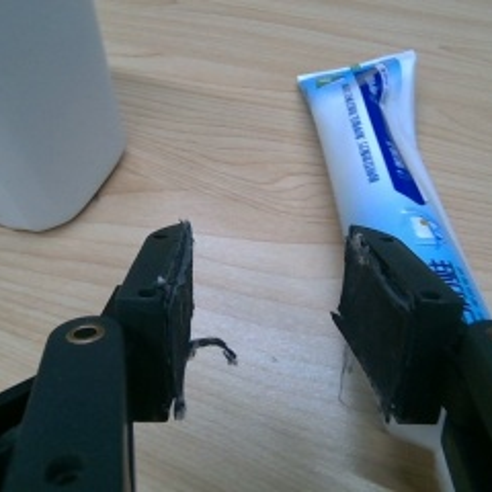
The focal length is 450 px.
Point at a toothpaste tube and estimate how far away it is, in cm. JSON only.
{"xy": [359, 97], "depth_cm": 18.8}
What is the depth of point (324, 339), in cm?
15.5
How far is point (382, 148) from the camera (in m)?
0.16
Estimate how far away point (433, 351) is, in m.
0.07
